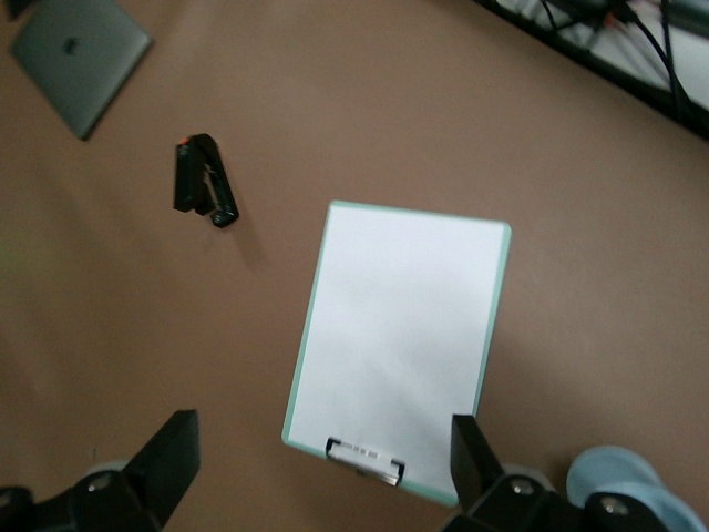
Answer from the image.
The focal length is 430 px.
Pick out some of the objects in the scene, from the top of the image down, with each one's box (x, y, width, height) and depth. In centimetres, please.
- gray laptop: [12, 0, 140, 140], 75.1 cm
- black stapler: [174, 133, 65, 95], 55.6 cm
- clipboard with white paper: [282, 202, 229, 303], 49.8 cm
- light blue cup: [567, 446, 140, 86], 36.6 cm

